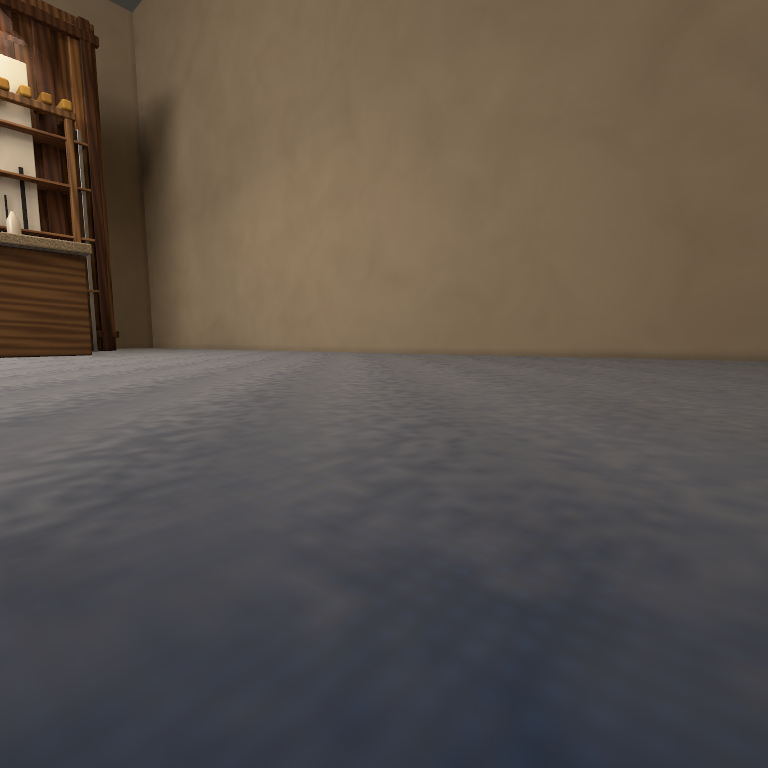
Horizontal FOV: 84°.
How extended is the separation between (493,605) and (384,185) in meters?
2.904

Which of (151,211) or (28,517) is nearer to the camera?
(28,517)

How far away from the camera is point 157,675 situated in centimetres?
11.9

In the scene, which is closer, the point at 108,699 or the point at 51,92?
the point at 108,699

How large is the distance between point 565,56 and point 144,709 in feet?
8.599

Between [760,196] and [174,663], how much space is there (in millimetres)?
2211

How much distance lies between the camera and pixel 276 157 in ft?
11.152

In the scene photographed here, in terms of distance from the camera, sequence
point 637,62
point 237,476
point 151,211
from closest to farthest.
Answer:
point 237,476, point 637,62, point 151,211

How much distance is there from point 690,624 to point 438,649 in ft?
0.275

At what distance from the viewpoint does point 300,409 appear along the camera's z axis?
22.39 inches

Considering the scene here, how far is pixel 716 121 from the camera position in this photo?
165.0 centimetres

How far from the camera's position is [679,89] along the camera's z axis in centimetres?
171.6

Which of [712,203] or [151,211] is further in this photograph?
[151,211]

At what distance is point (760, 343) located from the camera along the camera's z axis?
5.320 feet

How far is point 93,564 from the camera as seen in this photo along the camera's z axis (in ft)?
0.583

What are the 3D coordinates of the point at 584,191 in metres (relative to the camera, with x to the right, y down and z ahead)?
(0.928, -0.891, 1.972)

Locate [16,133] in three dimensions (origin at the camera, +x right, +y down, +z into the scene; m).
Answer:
(-2.790, -1.902, 3.237)

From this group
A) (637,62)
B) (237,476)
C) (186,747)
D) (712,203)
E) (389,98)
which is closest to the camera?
(186,747)

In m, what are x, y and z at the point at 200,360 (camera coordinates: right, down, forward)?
(-0.841, -0.108, 1.954)

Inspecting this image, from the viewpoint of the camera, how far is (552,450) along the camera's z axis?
0.354 meters

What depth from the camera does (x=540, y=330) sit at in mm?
2157

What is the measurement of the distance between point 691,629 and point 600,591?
2.8cm

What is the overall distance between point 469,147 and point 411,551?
8.446 ft
